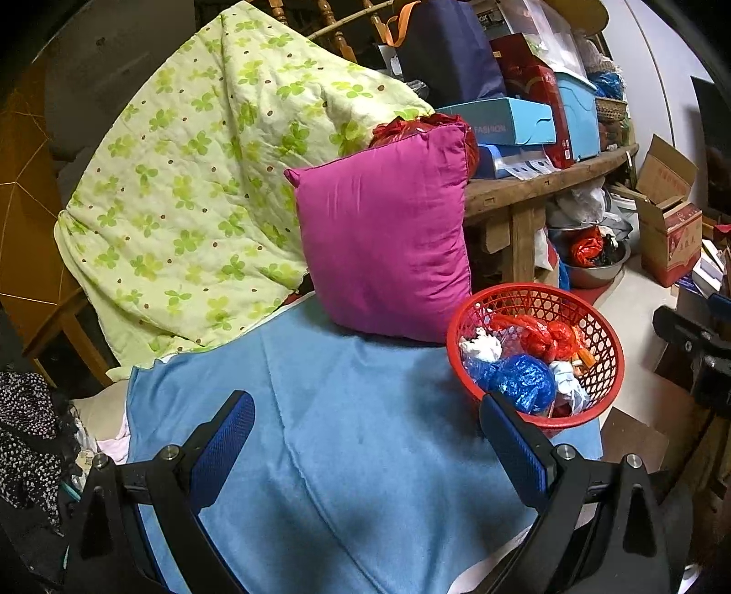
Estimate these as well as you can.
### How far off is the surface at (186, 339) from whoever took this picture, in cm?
about 83.2 cm

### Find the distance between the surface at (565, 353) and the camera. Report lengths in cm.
about 29.0 cm

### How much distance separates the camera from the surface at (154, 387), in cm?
about 59.6 cm

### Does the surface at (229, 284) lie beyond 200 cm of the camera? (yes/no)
no

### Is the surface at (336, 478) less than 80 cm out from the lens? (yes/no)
yes

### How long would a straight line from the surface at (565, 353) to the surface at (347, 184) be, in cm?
about 41.1 cm

